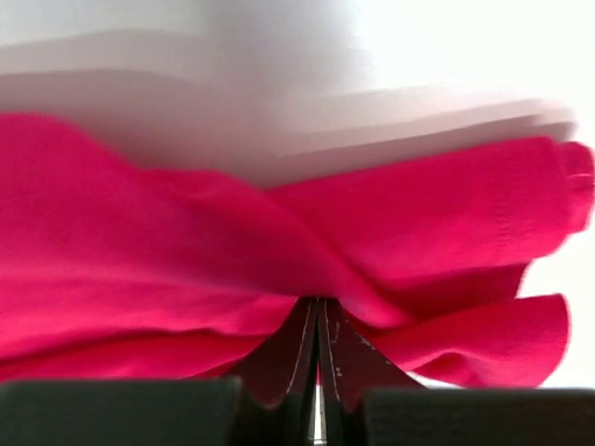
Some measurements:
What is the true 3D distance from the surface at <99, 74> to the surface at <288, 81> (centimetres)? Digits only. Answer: 4.7
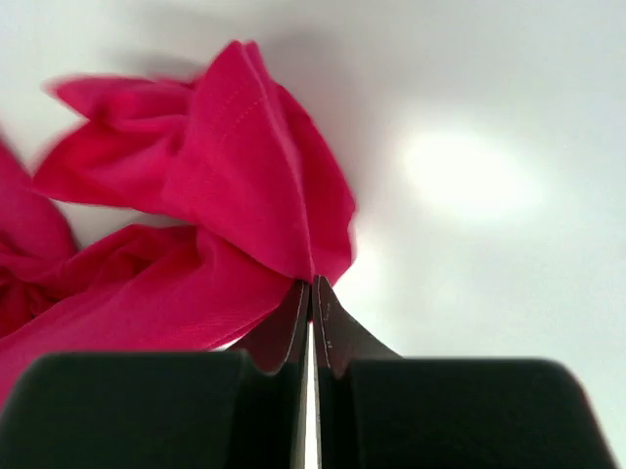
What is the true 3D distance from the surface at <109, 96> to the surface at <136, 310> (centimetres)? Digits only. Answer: 13.6
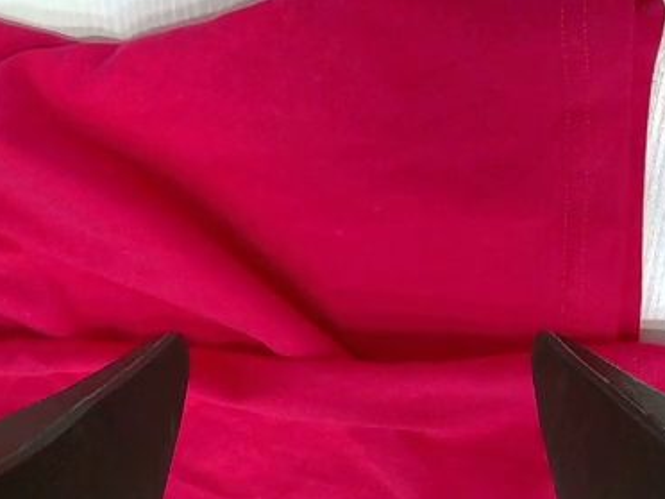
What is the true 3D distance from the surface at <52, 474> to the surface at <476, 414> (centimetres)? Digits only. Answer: 21.8
